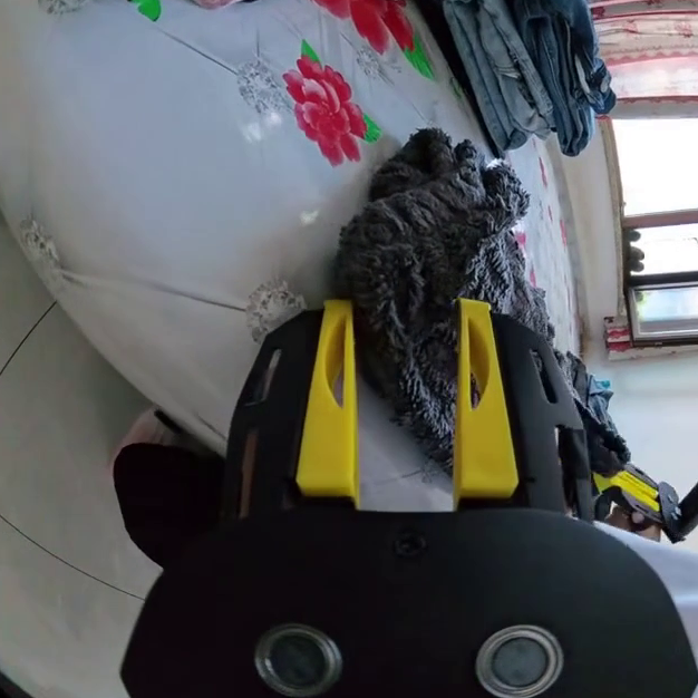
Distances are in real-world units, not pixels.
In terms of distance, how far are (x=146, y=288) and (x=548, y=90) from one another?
52.0cm

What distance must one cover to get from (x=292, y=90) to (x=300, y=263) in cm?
10.8

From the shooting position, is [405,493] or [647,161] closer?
[405,493]

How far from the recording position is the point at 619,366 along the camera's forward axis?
1872mm

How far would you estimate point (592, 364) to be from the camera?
2067 mm

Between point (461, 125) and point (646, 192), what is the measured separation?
2.21 metres

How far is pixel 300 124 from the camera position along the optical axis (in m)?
0.15

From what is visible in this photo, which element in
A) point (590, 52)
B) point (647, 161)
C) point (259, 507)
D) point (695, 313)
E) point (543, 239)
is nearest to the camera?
point (259, 507)

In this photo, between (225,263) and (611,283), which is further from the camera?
(611,283)

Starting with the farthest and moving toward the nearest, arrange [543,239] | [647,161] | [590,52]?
[647,161]
[543,239]
[590,52]

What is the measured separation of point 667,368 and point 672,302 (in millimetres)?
561

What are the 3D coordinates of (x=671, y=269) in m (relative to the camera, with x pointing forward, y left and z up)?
(1.525, -2.501, 0.536)

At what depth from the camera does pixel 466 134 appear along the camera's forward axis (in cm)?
35.1

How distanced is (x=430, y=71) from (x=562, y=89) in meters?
0.22

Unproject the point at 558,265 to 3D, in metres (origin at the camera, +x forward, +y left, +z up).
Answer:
(1.068, -0.857, 0.328)

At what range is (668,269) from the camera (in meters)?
1.54

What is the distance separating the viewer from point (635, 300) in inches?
68.66

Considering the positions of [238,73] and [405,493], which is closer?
[238,73]

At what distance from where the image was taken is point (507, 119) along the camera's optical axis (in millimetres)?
362

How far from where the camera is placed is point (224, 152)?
124 millimetres

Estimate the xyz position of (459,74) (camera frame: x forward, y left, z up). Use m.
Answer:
(0.335, -0.149, 0.414)

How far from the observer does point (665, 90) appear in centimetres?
66.8

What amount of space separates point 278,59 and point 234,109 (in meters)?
0.06
